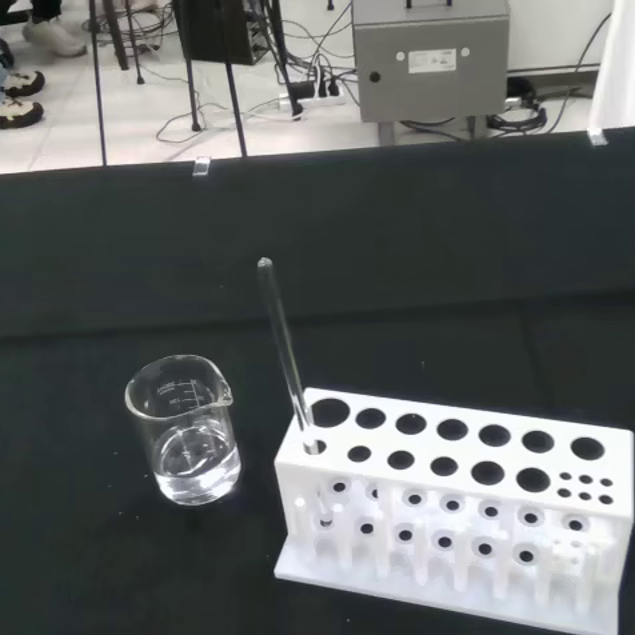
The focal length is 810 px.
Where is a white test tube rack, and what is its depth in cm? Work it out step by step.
Location: (487, 514)
Edges: (281, 489), (628, 536)
Size in pixels = sqrt((628 - 281)^2 + (536 - 489)^2) = 350 px
Real size ≈ 22.5 cm
Distance from the camera = focal length * real size / size in pixels = 810 * 22.5 / 350 = 52.1 cm
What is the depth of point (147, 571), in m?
0.58
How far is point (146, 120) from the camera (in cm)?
276.0
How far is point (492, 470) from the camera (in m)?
0.54
